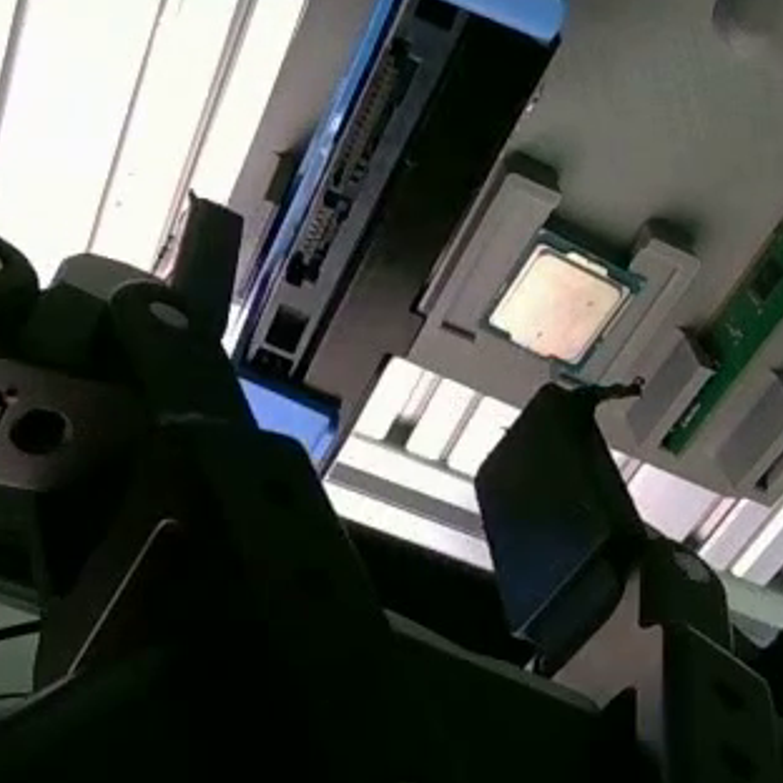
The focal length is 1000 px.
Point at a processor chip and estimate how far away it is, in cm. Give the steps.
Location: (563, 299)
Endpoints: (529, 350), (589, 260)
Span in the image = sqrt((589 - 529)**2 + (350 - 260)**2) = 108 px
Physical span ~ 3.3 cm
Depth = focal length * physical span / span in the image = 1000 * 3.3 / 108 = 30.6 cm
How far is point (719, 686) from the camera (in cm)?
9.3
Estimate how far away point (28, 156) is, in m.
0.312
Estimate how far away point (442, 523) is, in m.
0.373
